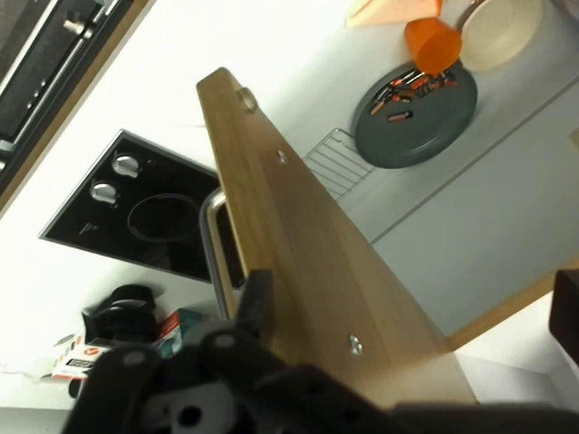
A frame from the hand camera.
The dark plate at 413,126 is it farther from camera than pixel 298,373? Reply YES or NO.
YES
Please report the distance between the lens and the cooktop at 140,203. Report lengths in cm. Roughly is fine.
100cm
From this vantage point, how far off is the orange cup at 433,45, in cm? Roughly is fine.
81cm
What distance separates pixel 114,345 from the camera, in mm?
1232mm
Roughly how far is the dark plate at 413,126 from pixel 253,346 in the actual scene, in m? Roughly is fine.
0.96m
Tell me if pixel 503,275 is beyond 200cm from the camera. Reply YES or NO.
NO
